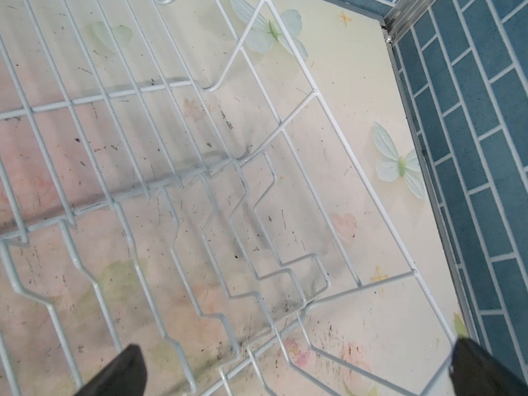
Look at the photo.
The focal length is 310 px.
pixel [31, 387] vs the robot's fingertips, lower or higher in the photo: lower
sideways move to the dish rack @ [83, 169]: 17 cm to the left
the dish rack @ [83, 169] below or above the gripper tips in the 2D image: above
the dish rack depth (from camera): 25 cm
